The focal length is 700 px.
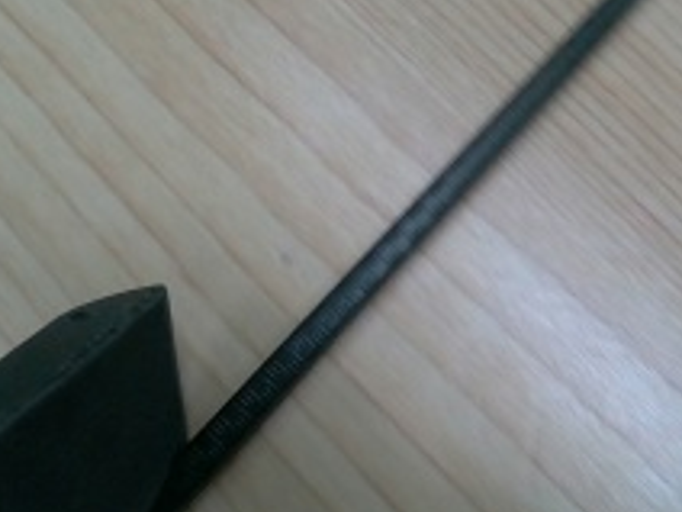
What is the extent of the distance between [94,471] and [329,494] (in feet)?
0.106

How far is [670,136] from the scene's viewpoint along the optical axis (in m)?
0.102

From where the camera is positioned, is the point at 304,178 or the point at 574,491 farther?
the point at 304,178

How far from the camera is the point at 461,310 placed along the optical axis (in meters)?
0.098

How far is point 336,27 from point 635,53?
0.049m

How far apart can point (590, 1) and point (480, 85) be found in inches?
0.97

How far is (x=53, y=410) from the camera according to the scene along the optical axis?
6.6cm

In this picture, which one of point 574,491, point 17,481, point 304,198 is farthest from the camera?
point 304,198

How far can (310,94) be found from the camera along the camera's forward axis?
114 mm

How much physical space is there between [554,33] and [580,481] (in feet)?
0.231

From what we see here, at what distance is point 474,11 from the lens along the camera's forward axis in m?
0.115

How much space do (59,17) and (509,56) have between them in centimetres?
7.5

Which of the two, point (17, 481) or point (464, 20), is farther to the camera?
point (464, 20)

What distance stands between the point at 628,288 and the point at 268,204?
0.180ft

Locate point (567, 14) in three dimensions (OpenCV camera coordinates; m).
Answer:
(0.038, -0.040, 0.112)

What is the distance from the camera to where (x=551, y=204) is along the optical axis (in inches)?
3.99

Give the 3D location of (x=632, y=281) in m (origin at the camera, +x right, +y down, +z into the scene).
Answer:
(0.042, 0.004, 0.096)

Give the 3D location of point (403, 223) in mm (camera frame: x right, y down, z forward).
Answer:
(10, -5, 104)

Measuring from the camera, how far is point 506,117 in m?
0.108

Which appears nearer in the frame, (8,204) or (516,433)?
(516,433)

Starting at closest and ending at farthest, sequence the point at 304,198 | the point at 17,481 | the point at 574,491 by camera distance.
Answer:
the point at 17,481
the point at 574,491
the point at 304,198

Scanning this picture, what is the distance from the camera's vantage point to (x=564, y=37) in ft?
0.364

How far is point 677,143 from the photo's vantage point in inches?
4.00
